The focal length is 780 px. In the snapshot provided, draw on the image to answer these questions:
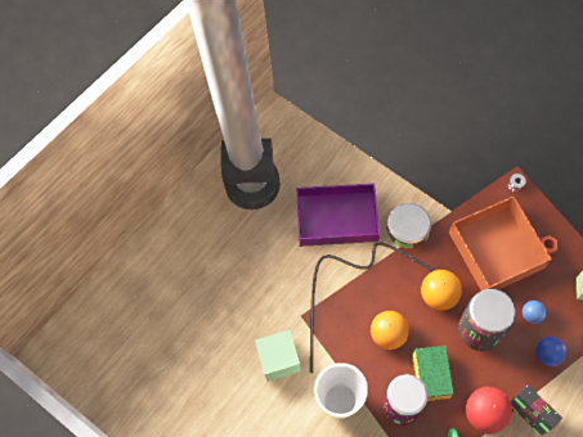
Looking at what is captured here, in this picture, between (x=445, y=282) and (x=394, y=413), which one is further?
(x=445, y=282)

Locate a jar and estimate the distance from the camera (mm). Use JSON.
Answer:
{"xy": [487, 319], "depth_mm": 1312}

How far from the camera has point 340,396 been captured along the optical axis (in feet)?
4.597

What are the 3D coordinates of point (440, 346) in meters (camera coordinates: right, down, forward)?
(0.268, 0.231, 1.390)

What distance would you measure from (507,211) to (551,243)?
10.6 centimetres

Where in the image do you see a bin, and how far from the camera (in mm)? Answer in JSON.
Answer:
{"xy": [499, 244], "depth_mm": 1500}

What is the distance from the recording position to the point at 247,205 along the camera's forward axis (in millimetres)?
1535

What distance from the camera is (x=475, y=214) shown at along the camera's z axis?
4.851 ft

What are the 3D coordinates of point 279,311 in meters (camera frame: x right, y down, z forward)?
(-0.021, 0.175, 1.474)

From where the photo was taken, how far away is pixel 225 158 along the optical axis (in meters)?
1.443

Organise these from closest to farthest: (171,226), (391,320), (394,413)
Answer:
1. (394,413)
2. (391,320)
3. (171,226)

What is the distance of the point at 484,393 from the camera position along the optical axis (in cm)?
132.7

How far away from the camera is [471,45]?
2.525 m

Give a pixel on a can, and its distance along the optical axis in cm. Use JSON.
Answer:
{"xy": [408, 225], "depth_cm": 149.2}

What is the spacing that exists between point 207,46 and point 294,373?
2.066 ft

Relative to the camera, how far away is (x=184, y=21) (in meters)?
1.254

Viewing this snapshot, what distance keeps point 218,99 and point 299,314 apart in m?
0.459

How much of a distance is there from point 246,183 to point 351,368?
40.5 cm

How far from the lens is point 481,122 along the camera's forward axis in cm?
240.7
